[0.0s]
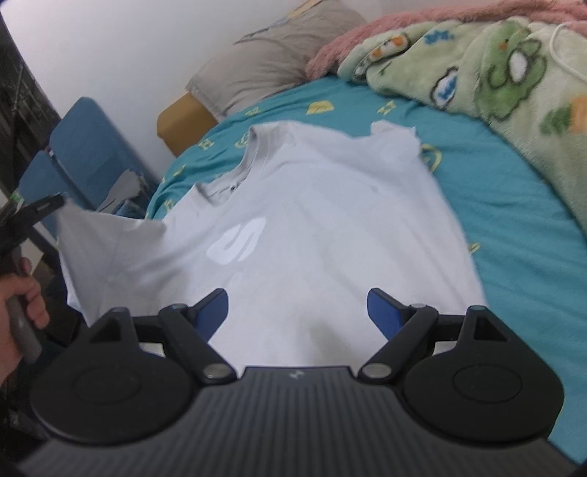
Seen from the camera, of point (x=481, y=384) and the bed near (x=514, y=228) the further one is the bed near (x=514, y=228).
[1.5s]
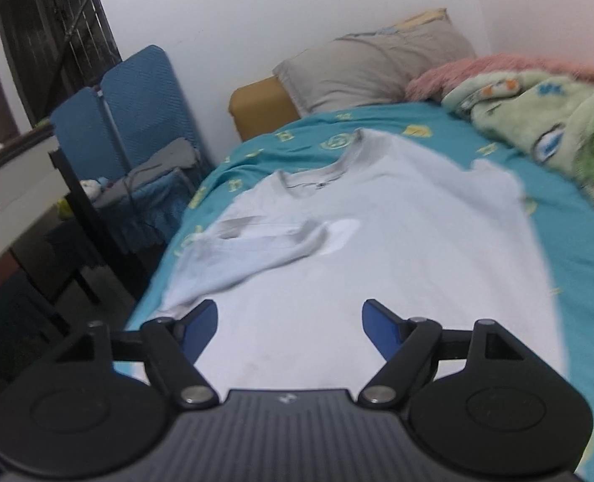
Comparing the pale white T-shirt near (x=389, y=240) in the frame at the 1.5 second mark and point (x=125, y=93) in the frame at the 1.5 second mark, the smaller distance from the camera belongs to the pale white T-shirt near (x=389, y=240) in the frame at the 1.5 second mark.
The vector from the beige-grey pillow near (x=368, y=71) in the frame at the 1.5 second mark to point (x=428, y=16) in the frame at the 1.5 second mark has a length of 402mm.
